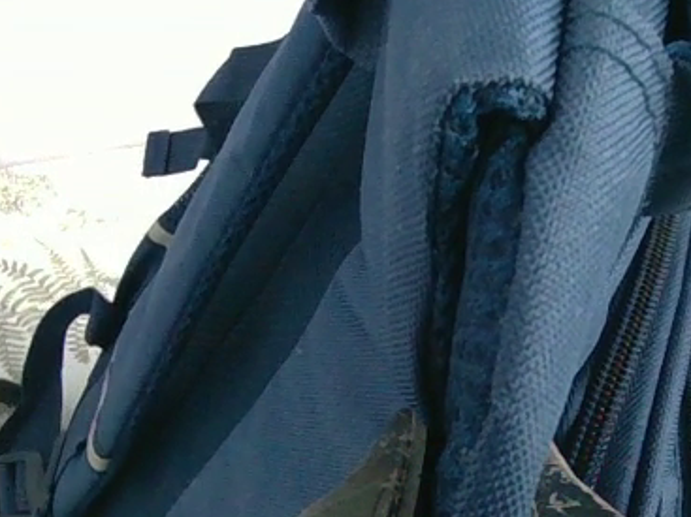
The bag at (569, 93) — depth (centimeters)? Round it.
10 centimeters
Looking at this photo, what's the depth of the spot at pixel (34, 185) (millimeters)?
605 millimeters
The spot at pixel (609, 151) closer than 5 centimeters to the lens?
No
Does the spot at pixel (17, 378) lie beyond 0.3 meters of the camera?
Yes
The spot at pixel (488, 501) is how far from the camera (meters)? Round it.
0.09 meters
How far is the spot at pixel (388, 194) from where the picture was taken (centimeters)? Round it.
11 centimeters
